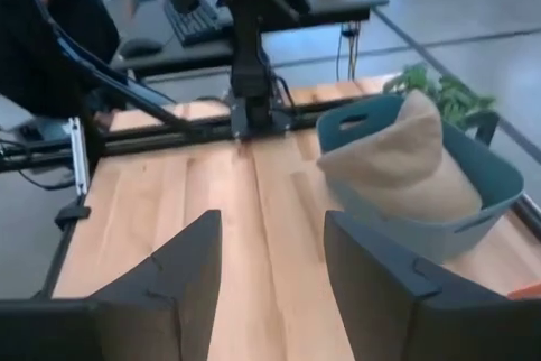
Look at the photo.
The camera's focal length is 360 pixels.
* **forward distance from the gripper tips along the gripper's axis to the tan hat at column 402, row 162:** 0.35 m
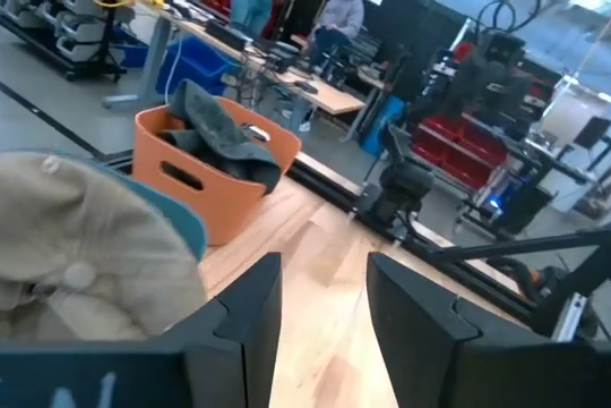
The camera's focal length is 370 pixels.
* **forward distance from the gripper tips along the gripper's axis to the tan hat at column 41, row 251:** 0.08 m
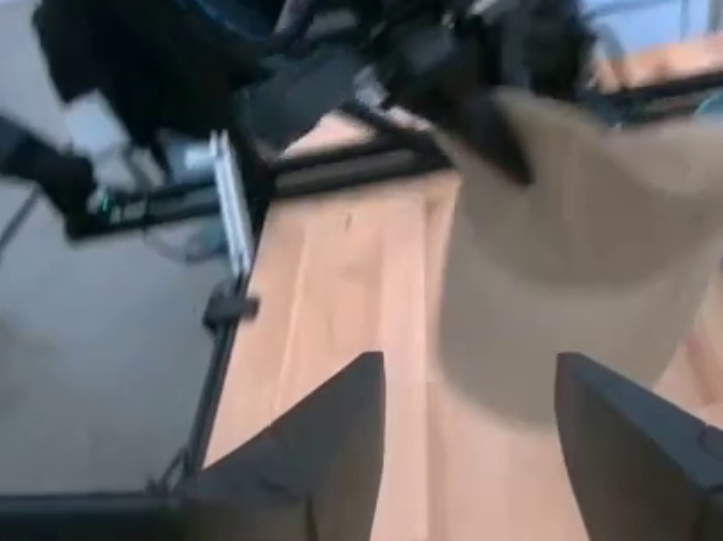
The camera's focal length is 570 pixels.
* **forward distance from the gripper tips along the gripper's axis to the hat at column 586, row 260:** 0.17 m
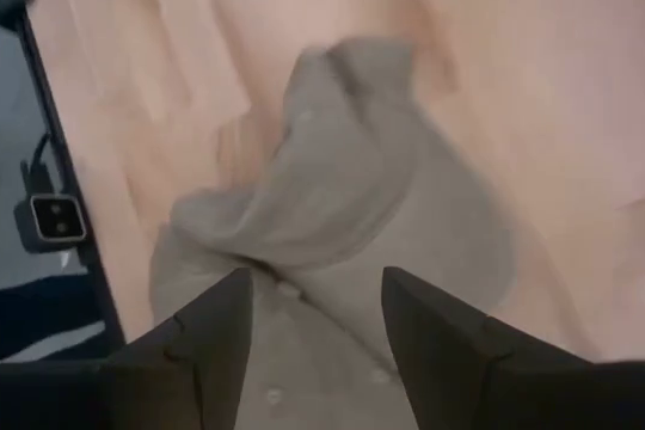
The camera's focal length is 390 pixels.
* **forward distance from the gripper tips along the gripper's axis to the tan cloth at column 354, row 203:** 0.11 m
